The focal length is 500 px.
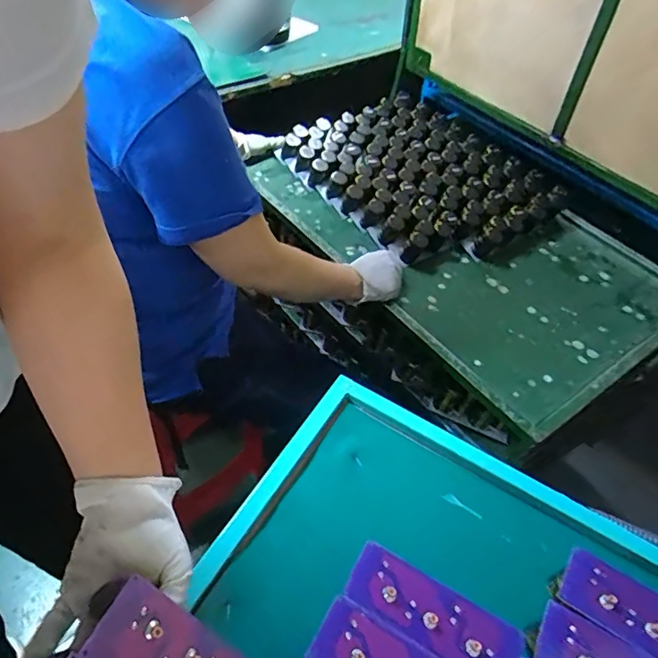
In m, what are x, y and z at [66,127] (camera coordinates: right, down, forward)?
(-0.146, -0.111, 0.271)

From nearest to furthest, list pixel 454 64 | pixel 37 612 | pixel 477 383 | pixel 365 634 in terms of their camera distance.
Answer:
1. pixel 365 634
2. pixel 477 383
3. pixel 37 612
4. pixel 454 64

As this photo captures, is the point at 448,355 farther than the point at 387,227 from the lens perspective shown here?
No

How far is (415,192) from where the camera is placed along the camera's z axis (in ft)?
3.449

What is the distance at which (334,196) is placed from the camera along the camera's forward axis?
106.4 centimetres

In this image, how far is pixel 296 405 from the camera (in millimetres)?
813

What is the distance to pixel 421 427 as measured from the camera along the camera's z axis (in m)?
0.563

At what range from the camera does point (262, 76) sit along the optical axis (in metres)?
1.164

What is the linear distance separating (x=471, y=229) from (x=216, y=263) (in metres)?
0.606

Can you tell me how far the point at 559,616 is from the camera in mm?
417

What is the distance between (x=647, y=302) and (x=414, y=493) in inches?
30.74

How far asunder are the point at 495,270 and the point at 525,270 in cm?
6.7

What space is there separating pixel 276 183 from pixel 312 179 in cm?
8.7

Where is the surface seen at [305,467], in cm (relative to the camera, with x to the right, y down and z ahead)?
(-2.7, 15.2, 53.7)

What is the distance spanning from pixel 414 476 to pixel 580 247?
0.805m

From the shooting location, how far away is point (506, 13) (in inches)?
42.59

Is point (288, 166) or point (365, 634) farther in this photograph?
point (288, 166)

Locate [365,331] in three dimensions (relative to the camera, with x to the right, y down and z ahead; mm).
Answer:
(68, 8, 1007)

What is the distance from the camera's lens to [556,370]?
87.8cm

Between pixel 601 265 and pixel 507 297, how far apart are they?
0.253m

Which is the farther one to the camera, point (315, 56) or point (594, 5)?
point (315, 56)

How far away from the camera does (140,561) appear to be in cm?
32.9

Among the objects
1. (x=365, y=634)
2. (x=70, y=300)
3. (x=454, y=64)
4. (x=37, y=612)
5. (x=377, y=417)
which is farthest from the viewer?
(x=454, y=64)
